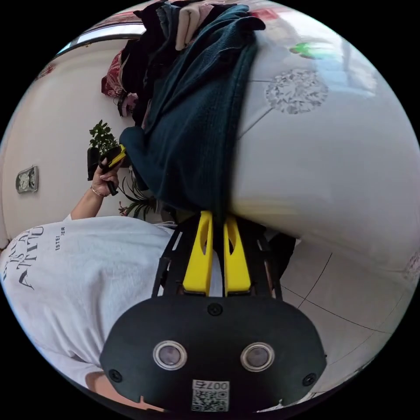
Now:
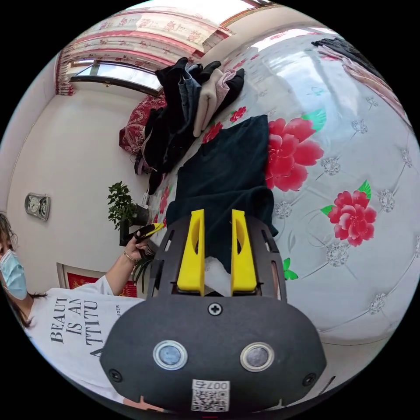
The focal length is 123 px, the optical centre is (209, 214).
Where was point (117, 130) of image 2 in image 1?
[98, 80]
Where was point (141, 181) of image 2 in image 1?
[126, 122]
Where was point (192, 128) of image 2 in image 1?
[174, 44]
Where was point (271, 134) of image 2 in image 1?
out of view
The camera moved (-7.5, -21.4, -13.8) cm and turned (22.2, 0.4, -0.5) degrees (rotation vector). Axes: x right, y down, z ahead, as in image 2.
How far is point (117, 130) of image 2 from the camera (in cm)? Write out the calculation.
In image 1: (98, 80)
Lens distortion: too large to triangulate
Depth: about 135.6 cm
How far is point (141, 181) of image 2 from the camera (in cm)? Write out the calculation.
In image 1: (126, 122)
Lens distortion: too large to triangulate
Depth: about 165.4 cm
